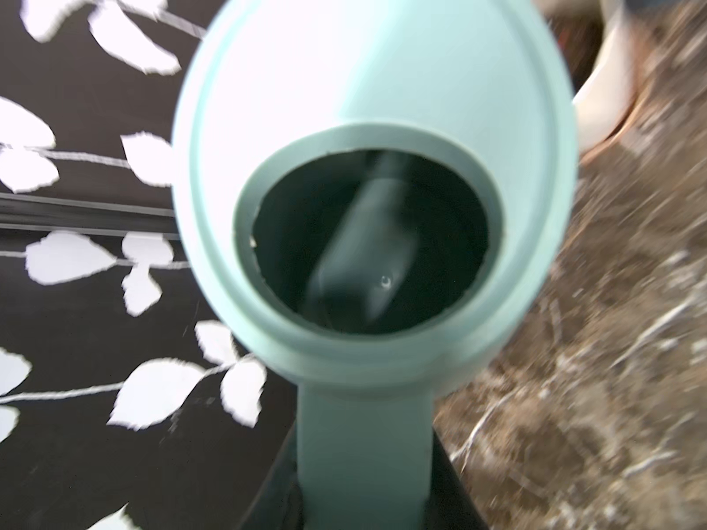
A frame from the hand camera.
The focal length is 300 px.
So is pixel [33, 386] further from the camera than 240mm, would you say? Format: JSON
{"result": true}
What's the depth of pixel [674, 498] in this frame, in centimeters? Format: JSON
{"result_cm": 24.8}
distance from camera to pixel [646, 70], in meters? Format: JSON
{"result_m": 0.263}
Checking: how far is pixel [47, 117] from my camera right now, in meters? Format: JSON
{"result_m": 0.419}
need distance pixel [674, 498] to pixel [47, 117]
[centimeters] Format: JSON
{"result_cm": 80.7}
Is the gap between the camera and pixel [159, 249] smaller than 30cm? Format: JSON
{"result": false}
